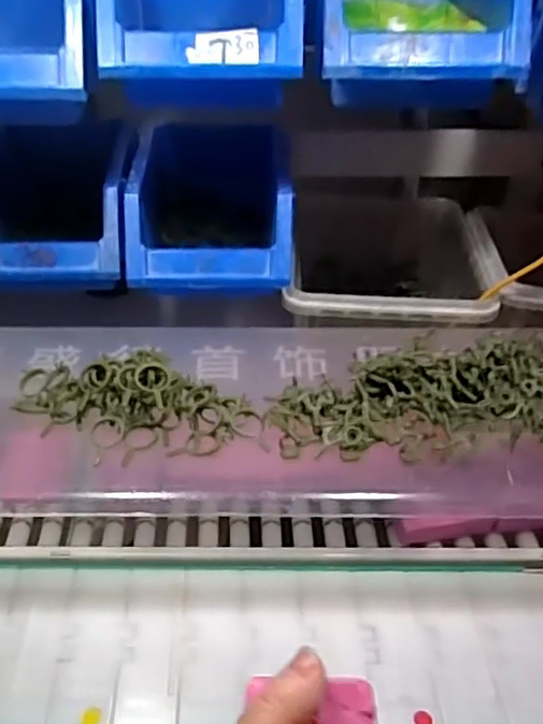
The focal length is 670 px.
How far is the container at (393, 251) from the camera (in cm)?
59.0
